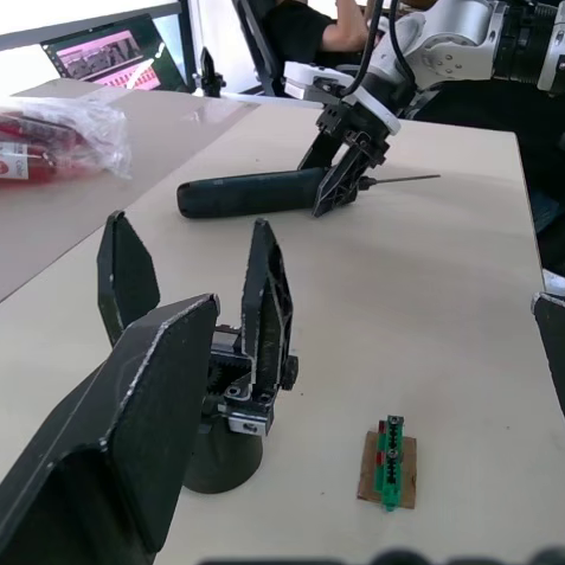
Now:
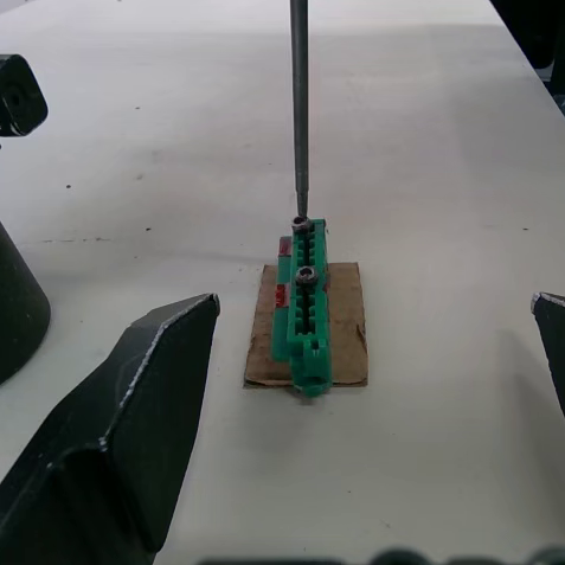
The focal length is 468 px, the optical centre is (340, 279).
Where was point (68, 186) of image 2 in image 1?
hidden
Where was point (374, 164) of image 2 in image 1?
[430, 359]
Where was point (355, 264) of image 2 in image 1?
[414, 439]
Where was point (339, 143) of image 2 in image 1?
[410, 337]
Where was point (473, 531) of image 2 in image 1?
out of view
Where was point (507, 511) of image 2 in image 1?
out of view
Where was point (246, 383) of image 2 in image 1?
[358, 497]
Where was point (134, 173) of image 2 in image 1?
hidden
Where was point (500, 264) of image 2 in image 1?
[490, 448]
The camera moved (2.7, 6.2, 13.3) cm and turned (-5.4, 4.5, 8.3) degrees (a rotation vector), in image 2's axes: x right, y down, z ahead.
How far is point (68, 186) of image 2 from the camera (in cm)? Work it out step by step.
Match in image 1: hidden, so can't triangulate
Depth by eye ≈ 18.1 cm
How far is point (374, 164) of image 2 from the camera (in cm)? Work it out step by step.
Match in image 1: (430, 359)
Lens distortion: small
Corrected for the turn = (430, 359) rotated by (5.4, -4.5, -8.3) degrees = (399, 303)
Disparity in y = 303 - 164 = 139 px
Pixels from centre = 303 - 279 = 24 px
Depth = (focal length · move down - pixels from centre · move ahead) / disparity = (468 · 6.2 - 24 · 13.3) / 139 = (2901.6 - 319.2) / 139 = 2582.4 / 139 = 18.6 cm
